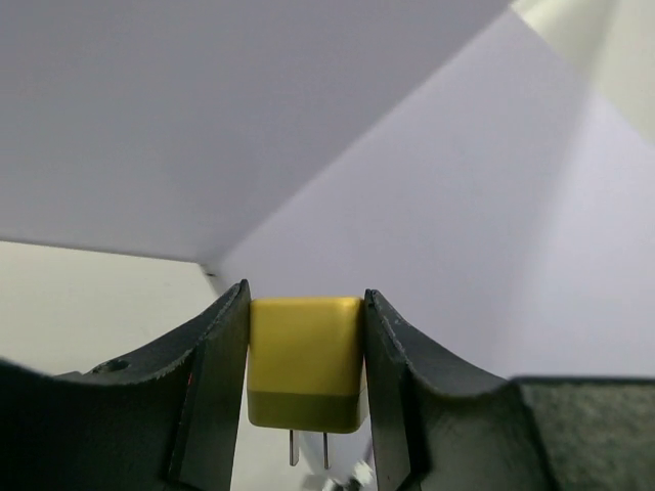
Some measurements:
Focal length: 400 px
quick check: the spot at (203,281) or the spot at (139,106) closer to cam? Return JSON. -> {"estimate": "spot at (139,106)"}
Quick one: depth of the spot at (496,128)? (Unit: inches) Return JSON. -> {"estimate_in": 31.4}
i need the depth for the spot at (375,42)
(Unit: inches) Return JSON. -> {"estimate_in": 25.3}
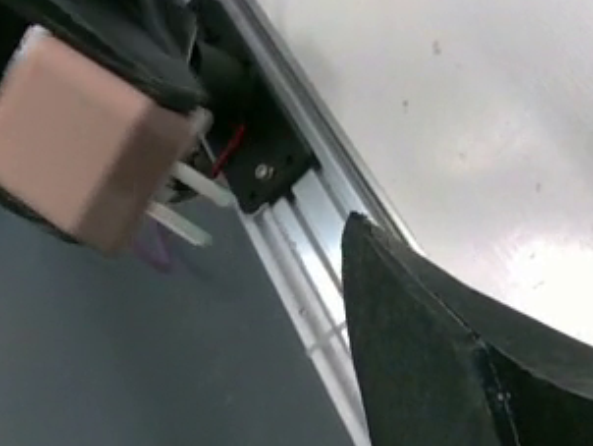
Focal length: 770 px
quick check: the spot at (586,329) or the spot at (59,154) closer to cam? Return JSON. -> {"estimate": "spot at (59,154)"}
Quick one: depth of the spot at (319,305)? (Unit: inches) Return JSON. -> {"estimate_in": 20.7}
i need the depth for the spot at (32,360)
(Unit: inches) Return JSON. -> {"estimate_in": 28.4}
